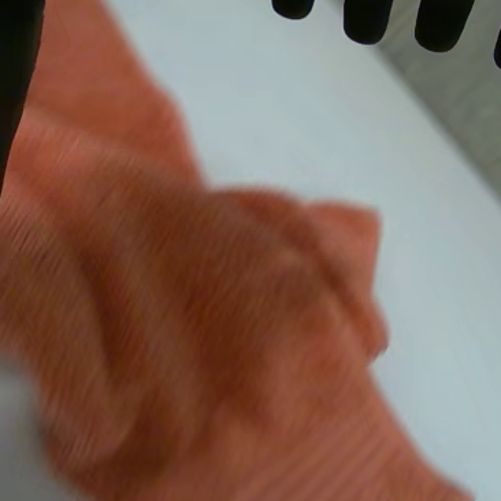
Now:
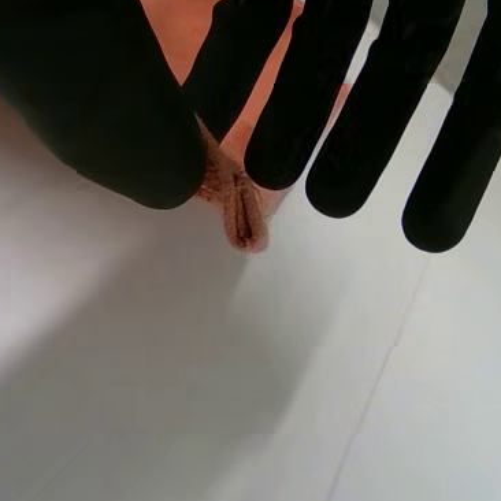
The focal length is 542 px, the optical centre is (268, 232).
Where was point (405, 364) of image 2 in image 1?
out of view
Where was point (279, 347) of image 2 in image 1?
out of view
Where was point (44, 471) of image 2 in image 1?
out of view
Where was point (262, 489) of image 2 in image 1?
out of view
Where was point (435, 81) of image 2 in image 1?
out of view
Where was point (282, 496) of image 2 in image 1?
out of view
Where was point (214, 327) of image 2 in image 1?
out of view
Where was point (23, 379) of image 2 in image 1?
out of view
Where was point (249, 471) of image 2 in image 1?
out of view
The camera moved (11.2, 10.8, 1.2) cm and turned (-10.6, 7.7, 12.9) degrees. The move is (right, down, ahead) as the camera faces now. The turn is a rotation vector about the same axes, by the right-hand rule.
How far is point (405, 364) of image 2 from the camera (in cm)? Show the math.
Same point in image 1: out of view, so can't triangulate
Depth ≈ 30.6 cm
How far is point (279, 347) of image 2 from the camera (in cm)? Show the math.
Same point in image 1: out of view, so can't triangulate
Depth ≈ 26.6 cm
